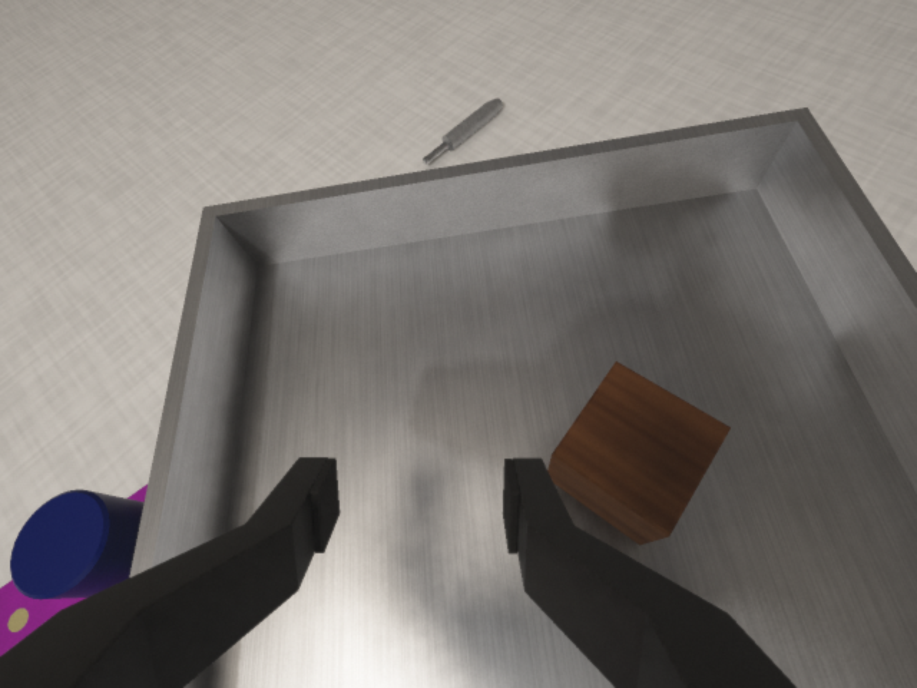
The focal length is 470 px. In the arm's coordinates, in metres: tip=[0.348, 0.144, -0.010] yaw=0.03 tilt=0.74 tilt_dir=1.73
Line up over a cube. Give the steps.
Cube: at (636, 455)
Going straight down, the gripper lands at: (452, 515)
Error right in the picture ≈ 0.060 m
Error up in the picture ≈ 0.011 m
Picture right, in the arm's axes = (cos(yaw), sin(yaw)) = (cos(0.03), sin(0.03)) = (1.000, 0.030)
Picture up, in the arm's axes = (-sin(yaw), cos(yaw)) = (-0.030, 1.000)
Move = error right * picture right + error up * picture up = 0.060 * (1.000, 0.030) + 0.011 * (-0.030, 1.000) = (0.060, 0.013) m
New position = tip + move = (0.348, 0.144) + (0.060, 0.013) = (0.408, 0.157) m
Distance to move = sqrt(0.060^2 + 0.013^2) = 0.061 m
Already lined up (within 0.02 m)? 0.061 >= 0.02, so no
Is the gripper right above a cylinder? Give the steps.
Cylinder: at (76, 545)
Going straight down, the gripper lands at: (452, 515)
Error right in the picture ≈ -0.109 m
Error up in the picture ≈ -0.012 m
Picture right, in the arm's axes = (cos(yaw), sin(yaw)) = (cos(0.03), sin(0.03)) = (1.000, 0.030)
Picture up, in the arm's axes = (-sin(yaw), cos(yaw)) = (-0.030, 1.000)
Move = error right * picture right + error up * picture up = -0.109 * (1.000, 0.030) + (-0.012) * (-0.030, 1.000) = (-0.109, -0.015) m
New position = tip + move = (0.348, 0.144) + (-0.109, -0.015) = (0.239, 0.129) m
Distance to move = sqrt((-0.109)^2 + (-0.015)^2) = 0.110 m
Lined up (within 0.02 m)? 0.110 >= 0.02, so no
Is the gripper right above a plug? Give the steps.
Plug: at (466, 128)
Going straight down, the gripper lands at: (452, 515)
Error right in the picture ≈ 0.007 m
Error up in the picture ≈ 0.202 m
Picture right, in the arm's axes = (cos(yaw), sin(yaw)) = (cos(0.03), sin(0.03)) = (1.000, 0.030)
Picture up, in the arm's axes = (-sin(yaw), cos(yaw)) = (-0.030, 1.000)
Move = error right * picture right + error up * picture up = 0.007 * (1.000, 0.030) + 0.202 * (-0.030, 1.000) = (0.001, 0.202) m
New position = tip + move = (0.348, 0.144) + (0.001, 0.202) = (0.349, 0.346) m
Distance to move = sqrt(0.001^2 + 0.202^2) = 0.202 m
Lined up (within 0.02 m)? 0.202 >= 0.02, so no
